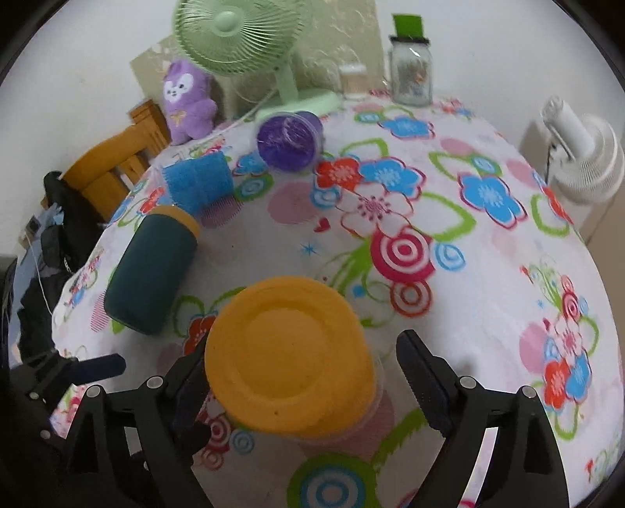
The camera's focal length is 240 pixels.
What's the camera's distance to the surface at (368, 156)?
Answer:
26.0 cm.
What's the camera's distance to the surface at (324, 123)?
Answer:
34.2 cm.
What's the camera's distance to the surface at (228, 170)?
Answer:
23.8 cm.
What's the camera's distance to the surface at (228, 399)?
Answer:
6.3 cm.
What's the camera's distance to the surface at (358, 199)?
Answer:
21.7 cm.
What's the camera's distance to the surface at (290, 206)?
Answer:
23.3 cm.
